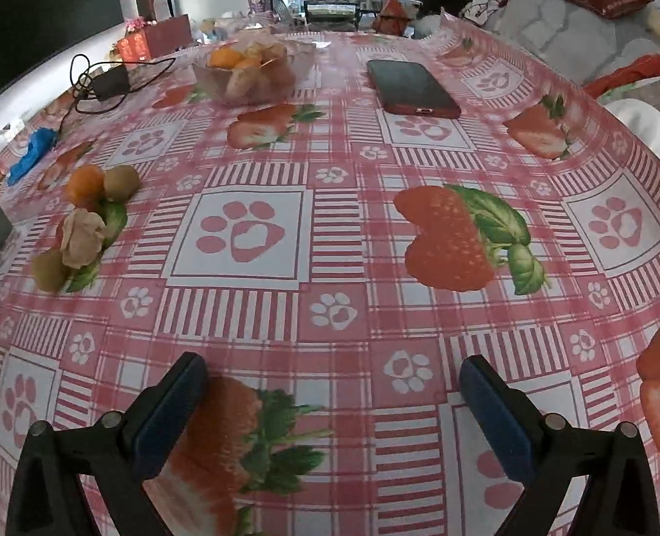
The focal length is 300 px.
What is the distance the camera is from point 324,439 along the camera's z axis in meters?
0.097

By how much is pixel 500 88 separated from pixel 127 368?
42.6cm

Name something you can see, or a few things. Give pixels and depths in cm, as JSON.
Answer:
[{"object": "papery fruit", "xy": [82, 236], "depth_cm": 13.3}, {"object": "kiwi", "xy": [123, 182], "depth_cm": 16.6}, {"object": "dark phone", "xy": [410, 88], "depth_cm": 26.0}]

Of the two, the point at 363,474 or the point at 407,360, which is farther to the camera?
the point at 407,360

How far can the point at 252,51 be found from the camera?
9.98 inches

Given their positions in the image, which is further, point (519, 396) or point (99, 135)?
point (99, 135)

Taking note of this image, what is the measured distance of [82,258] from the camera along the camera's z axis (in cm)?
13.5

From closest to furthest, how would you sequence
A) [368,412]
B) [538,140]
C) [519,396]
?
[519,396] → [368,412] → [538,140]

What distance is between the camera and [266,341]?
0.391 feet

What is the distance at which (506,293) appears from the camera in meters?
0.131

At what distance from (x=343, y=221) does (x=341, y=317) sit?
56 millimetres

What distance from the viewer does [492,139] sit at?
0.722 feet

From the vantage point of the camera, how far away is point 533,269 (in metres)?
0.138

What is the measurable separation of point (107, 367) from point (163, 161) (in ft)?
0.542

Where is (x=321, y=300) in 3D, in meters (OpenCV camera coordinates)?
(-0.004, 0.014, 0.131)

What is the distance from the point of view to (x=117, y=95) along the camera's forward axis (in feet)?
1.159

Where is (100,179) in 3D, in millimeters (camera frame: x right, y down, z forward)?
(-168, -64, 168)

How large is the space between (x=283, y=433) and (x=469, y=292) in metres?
0.102
